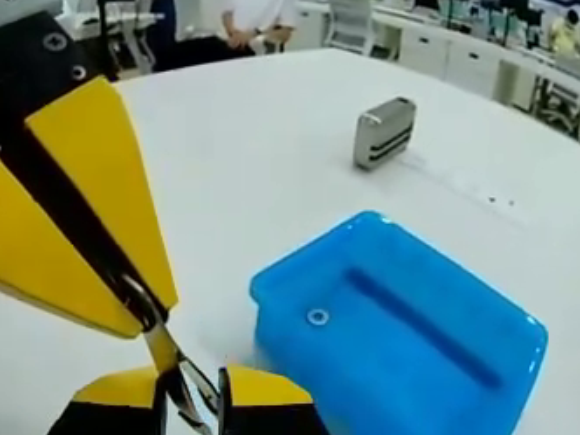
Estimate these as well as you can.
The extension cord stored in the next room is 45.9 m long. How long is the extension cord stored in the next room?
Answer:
The extension cord is 45.9 m long.
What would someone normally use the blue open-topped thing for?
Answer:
It is normally used for holding or sorting small items.
In this picture, how far from the camera is the thin metal tweezers @ (172, 360), in inches? Number only.
Answer:
3.3
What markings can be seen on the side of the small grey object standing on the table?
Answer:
It has dark horizontal stripes along its side.
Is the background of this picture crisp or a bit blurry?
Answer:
The background looks a bit blurry, with little fine detail visible.
